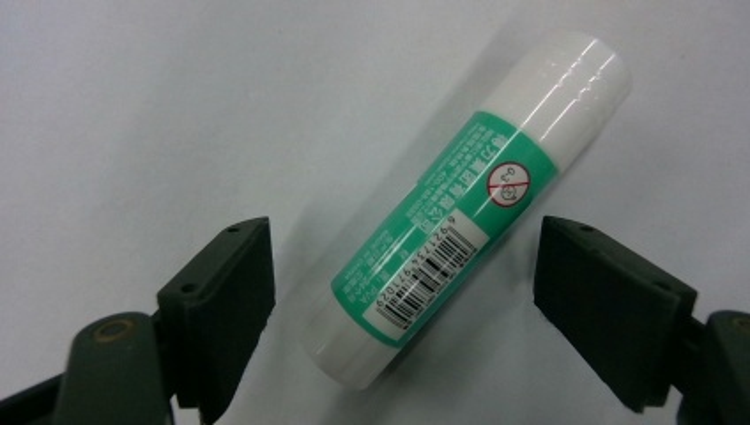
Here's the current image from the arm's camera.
Determine whether the glue stick at column 542, row 115 is narrower than 1 cm.
=> No
Determine the physical width of the green label at column 485, row 179. In centimeters, please.
=> 2.2 cm
The green label at column 485, row 179 is bigger or the glue stick at column 542, row 115 is bigger?
=> The glue stick
